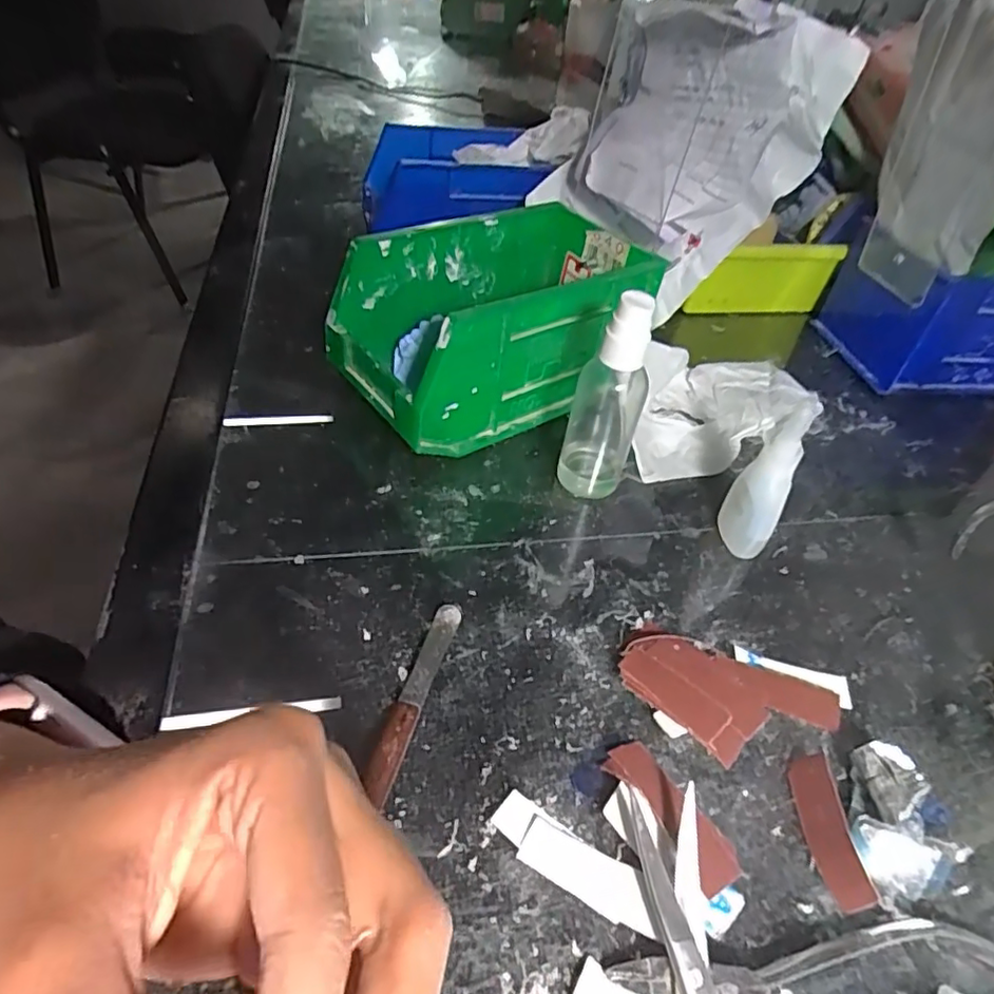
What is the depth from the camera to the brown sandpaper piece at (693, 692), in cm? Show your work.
Edges: (630, 639), (752, 737)
Actual size parallel to the image plane ≈ 6.5 cm
Size in pixels = √((752 - 630)² + (737 - 639)²) = 156 px
Focal length ≈ 620 px
Distance from the camera = focal length · actual size / size in pixels = 620 · 6.5 / 156 = 25.8 cm
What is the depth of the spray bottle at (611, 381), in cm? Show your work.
Edges: (640, 291), (580, 498)
Actual size parallel to the image plane ≈ 10.7 cm
Size in pixels = √((640 - 580)² + (498 - 291)²) = 216 px
Distance from the camera = focal length · actual size / size in pixels = 620 · 10.7 / 216 = 30.7 cm
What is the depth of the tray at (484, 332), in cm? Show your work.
Edges: (332, 296), (655, 296)
Actual size parallel to the image plane ≈ 19.3 cm
Size in pixels = 655 - 332 = 323 px
Distance from the camera = focal length · actual size / size in pixels = 620 · 19.3 / 323 = 37.0 cm
